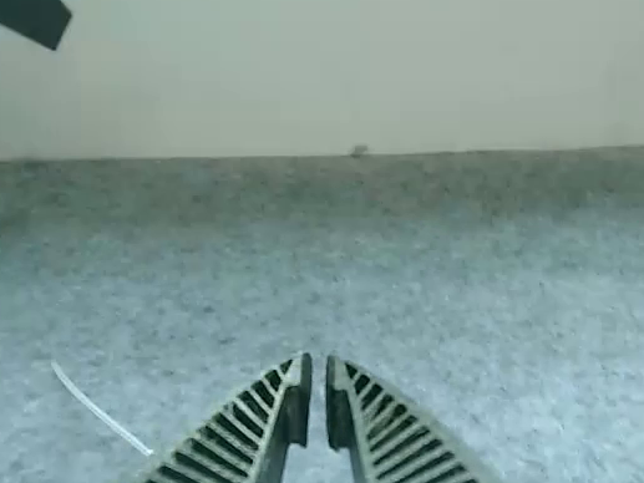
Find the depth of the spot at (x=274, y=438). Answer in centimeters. About 10.3cm
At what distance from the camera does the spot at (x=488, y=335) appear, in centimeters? About 28.6cm
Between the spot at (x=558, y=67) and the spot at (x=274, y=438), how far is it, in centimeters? About 39.5cm
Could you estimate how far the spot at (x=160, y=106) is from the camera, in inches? About 17.5in
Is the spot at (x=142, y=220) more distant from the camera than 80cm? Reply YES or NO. NO
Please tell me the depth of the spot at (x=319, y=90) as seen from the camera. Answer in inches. About 16.9in
